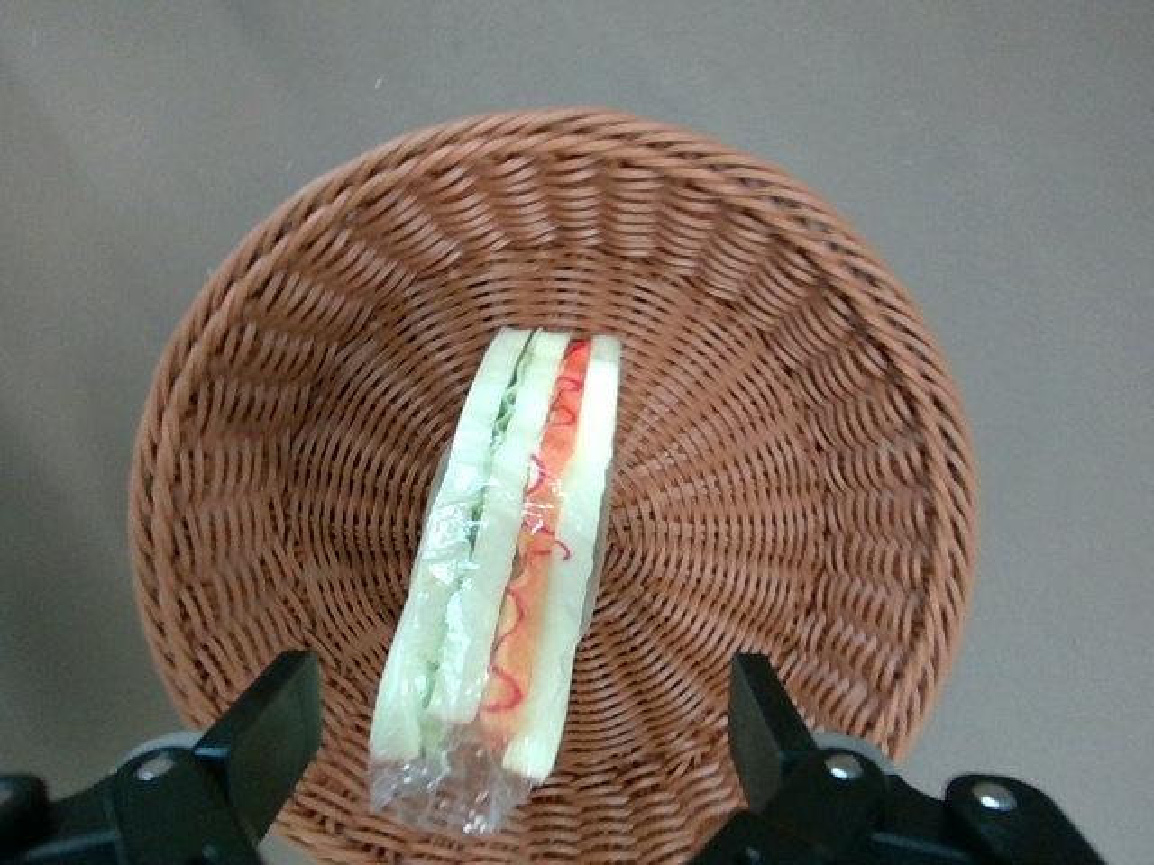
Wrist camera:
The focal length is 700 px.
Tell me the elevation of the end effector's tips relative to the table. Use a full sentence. The tool tip's height over the table is 5.3 inches.
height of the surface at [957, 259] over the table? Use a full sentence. The surface at [957, 259] is 0.0 inches above the table.
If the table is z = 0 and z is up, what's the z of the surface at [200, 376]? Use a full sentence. The surface at [200, 376] is 2.0 inches above the table.
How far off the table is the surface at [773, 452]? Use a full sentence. The surface at [773, 452] is 0.6 inches above the table.
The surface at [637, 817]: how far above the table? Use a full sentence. Relative to the table, the height of the surface at [637, 817] is 1.3 inches.
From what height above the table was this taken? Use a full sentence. The camera is 11.4 inches above the table.
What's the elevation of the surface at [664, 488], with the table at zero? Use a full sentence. Relative to the table, the height of the surface at [664, 488] is 0.6 inches.
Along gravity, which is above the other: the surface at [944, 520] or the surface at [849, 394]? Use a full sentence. The one that's higher is the surface at [944, 520].
